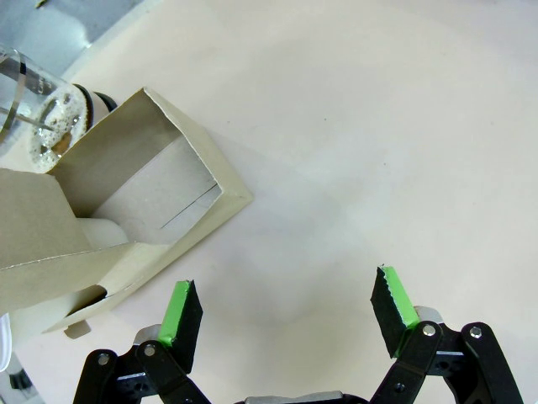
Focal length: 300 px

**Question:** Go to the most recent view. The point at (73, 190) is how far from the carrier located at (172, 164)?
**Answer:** Looks like 9.0 cm.

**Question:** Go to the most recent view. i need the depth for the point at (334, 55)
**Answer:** Close to 24.3 cm.

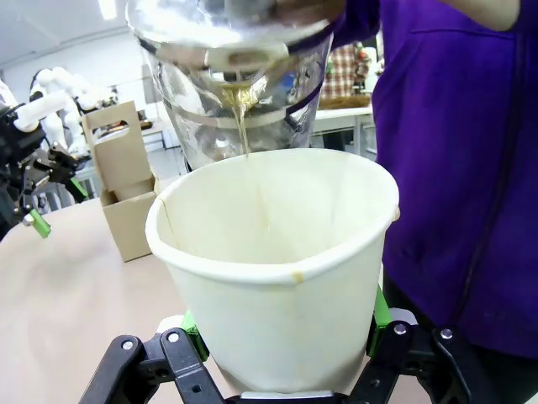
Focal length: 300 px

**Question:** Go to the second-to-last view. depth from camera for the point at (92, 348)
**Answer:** Looks like 25.9 cm.

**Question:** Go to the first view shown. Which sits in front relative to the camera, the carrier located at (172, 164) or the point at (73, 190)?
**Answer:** The point at (73, 190).

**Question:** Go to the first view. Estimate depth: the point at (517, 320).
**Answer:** Estimated at 20.4 cm.

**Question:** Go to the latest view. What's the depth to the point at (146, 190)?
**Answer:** 51.3 cm from the camera.

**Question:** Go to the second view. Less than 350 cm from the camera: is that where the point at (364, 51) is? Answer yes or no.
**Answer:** yes

